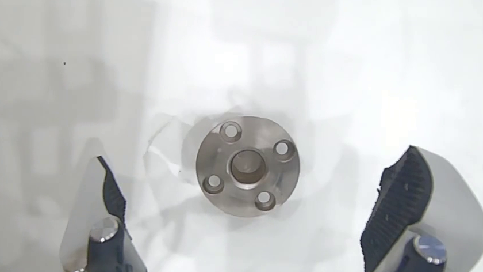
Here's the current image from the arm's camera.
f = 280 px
the flange near (249, 165) width, estimated (mm) = 55
